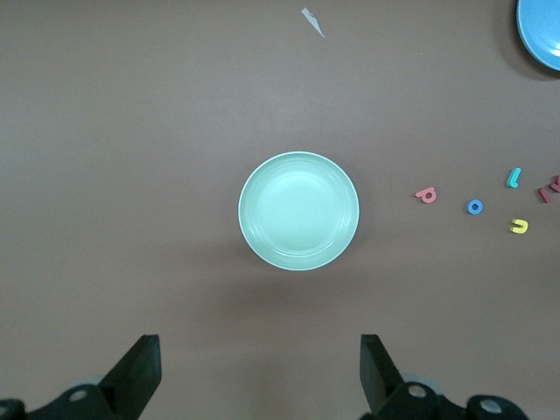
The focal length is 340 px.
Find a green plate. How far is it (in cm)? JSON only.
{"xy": [298, 210], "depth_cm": 57.5}
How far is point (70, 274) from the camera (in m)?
0.595
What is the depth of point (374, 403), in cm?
12.8
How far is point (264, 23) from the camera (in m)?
0.536
